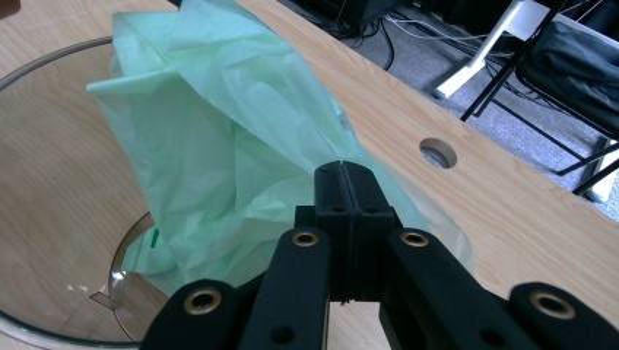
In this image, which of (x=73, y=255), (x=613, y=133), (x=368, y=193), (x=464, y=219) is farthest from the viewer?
(x=613, y=133)

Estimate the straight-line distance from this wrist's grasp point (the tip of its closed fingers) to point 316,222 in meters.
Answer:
0.033

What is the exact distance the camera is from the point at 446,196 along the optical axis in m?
0.357

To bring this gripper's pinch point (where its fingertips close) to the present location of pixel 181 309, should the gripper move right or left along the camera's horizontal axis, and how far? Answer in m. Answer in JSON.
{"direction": "left", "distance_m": 0.031}

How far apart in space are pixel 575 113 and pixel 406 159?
0.850 metres

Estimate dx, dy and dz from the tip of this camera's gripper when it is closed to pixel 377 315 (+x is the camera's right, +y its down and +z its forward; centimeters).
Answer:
(4.9, 11.3, 15.4)

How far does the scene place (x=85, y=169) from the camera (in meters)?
0.294

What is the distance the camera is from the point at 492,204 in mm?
362

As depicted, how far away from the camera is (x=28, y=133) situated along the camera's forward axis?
305 mm

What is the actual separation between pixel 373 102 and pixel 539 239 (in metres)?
0.251

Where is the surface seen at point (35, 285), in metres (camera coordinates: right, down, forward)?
(-0.202, 0.082, 0.233)

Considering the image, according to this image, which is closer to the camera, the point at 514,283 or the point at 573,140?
the point at 514,283

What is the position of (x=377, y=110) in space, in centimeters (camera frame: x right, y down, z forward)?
(9.1, -8.5, 42.1)

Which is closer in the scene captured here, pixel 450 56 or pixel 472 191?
pixel 472 191

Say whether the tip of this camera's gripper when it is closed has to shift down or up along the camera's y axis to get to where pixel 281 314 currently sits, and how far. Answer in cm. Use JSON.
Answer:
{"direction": "down", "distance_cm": 1.6}

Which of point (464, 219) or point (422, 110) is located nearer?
point (464, 219)

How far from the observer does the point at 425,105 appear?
1.474 ft

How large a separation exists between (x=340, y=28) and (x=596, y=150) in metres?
1.358

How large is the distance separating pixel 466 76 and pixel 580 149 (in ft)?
2.012

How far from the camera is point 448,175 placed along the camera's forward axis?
37.6cm

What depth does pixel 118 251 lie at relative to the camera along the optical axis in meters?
0.257

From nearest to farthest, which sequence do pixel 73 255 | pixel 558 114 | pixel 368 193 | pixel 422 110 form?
pixel 368 193
pixel 73 255
pixel 422 110
pixel 558 114

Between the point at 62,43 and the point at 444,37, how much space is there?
1883 mm

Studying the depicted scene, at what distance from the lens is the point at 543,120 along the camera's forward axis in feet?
5.085

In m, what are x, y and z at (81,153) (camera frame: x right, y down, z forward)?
(-0.219, -0.020, 0.303)

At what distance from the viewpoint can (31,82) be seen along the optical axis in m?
0.342

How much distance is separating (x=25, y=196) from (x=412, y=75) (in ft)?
5.210
